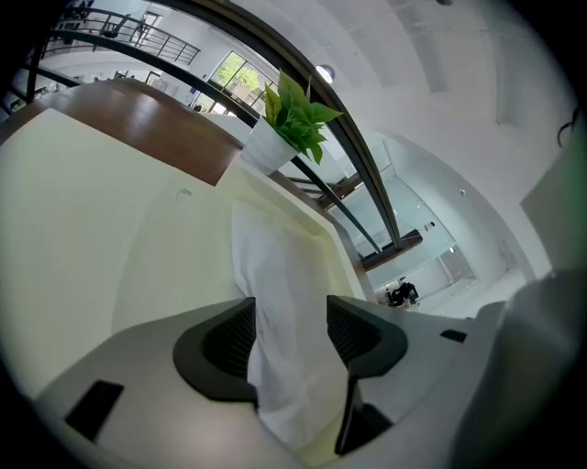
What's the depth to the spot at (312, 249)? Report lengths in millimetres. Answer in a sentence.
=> The depth is 252 millimetres.
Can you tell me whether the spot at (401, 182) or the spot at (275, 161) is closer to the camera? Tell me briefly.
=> The spot at (275, 161).
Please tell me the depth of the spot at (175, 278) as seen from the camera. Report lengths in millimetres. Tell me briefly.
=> 89 millimetres from the camera.
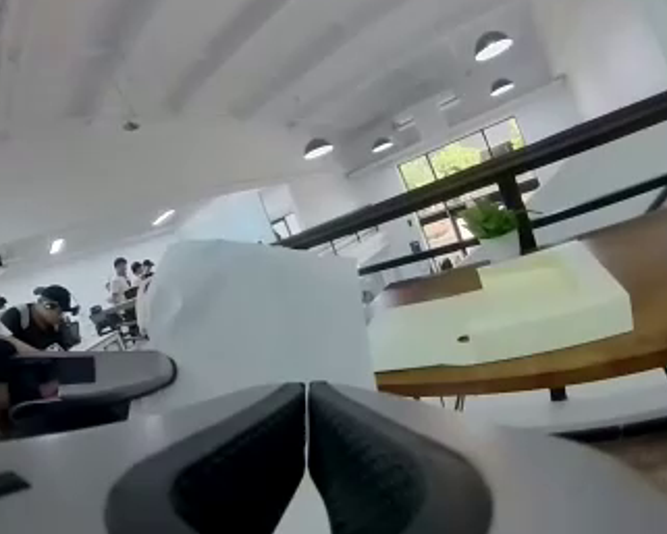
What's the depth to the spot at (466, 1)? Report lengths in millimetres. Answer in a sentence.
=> The depth is 3472 millimetres.
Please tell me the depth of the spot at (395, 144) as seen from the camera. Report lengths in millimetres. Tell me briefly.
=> 5876 millimetres from the camera.
